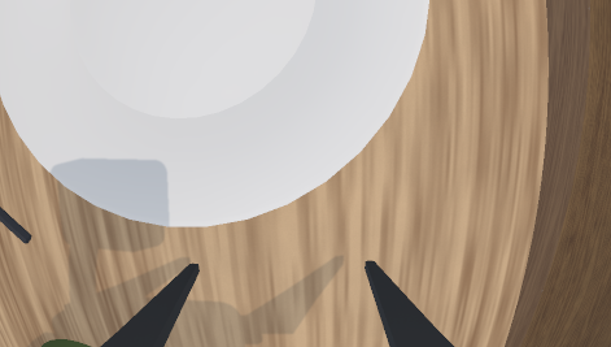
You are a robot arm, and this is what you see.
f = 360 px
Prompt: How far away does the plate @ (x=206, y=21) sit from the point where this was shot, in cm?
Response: 13.7 cm

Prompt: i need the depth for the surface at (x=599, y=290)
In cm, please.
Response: 99.9 cm

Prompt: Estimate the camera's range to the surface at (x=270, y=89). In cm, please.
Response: 14.4 cm

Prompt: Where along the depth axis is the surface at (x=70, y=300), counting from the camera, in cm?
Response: 17.6 cm

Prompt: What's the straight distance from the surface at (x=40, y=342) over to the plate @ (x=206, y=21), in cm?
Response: 23.3 cm

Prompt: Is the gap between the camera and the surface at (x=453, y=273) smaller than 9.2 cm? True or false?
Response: False

